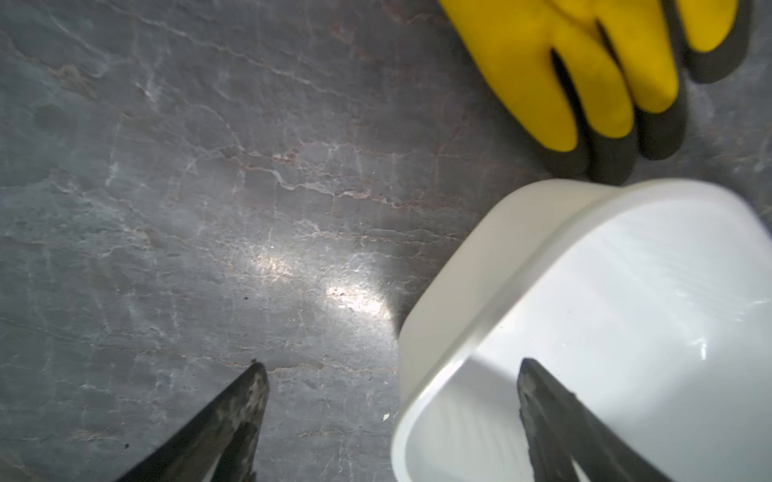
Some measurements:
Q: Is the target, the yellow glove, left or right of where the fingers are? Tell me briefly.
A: Right, as far as I can tell.
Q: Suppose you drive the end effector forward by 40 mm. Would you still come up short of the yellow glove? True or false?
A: True.
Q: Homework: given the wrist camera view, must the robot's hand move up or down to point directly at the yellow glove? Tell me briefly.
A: Up, as the camera sees it.
